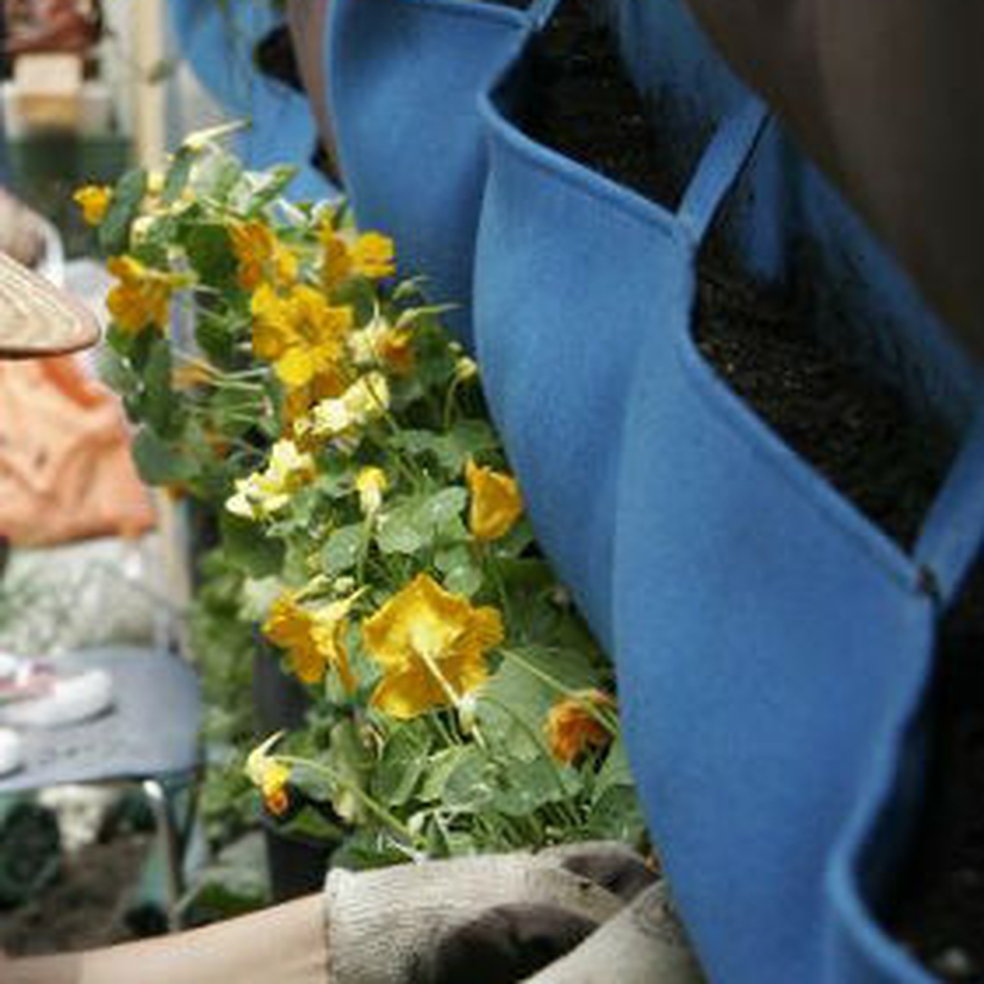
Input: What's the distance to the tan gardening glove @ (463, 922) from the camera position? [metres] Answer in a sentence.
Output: The depth is 2.10 metres.
